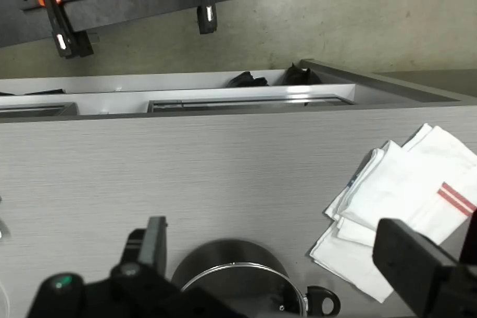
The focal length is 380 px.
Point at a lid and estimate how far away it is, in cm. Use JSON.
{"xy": [253, 289], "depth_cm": 66.8}
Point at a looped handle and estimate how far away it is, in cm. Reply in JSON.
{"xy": [318, 293], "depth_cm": 68.2}
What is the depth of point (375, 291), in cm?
79.8
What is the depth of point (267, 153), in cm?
69.0
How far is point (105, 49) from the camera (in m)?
1.525
